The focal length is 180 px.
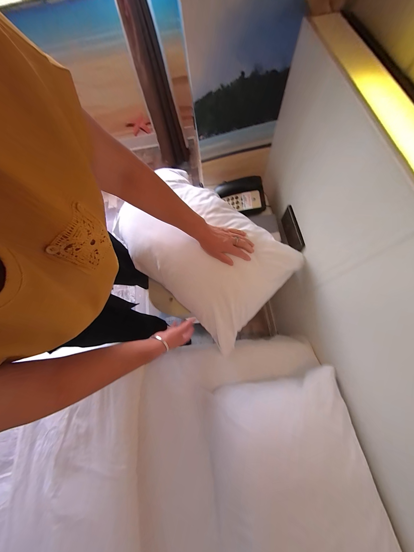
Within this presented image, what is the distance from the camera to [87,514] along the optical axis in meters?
0.50

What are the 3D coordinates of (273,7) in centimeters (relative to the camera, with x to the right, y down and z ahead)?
(16.7, -67.9, 45.8)

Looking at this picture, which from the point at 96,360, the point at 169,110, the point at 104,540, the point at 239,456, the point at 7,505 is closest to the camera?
the point at 96,360

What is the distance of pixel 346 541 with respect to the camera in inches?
13.47

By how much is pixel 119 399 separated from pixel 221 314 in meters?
0.45

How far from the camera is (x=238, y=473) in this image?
426mm

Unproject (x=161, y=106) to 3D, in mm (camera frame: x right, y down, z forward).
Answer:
(-330, -1220, 1301)

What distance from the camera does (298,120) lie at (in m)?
0.61

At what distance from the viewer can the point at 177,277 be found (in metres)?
0.56

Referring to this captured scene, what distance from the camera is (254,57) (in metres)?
0.55

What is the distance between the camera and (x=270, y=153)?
78.5 cm

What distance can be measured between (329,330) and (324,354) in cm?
9.1

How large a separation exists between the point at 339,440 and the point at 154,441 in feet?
1.66

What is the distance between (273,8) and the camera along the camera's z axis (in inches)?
18.09

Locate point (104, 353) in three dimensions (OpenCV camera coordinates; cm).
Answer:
(-20.9, 15.9, 37.1)

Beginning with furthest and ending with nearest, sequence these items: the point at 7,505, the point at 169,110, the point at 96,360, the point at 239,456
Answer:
the point at 169,110, the point at 7,505, the point at 239,456, the point at 96,360

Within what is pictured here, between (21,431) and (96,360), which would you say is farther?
(21,431)

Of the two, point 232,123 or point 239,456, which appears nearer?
point 239,456

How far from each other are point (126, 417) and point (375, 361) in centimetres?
76.4

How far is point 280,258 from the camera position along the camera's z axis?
21.93 inches

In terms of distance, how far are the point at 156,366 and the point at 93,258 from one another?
0.50 meters

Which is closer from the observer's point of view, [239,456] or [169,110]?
[239,456]

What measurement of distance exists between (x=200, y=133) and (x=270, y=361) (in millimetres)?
891
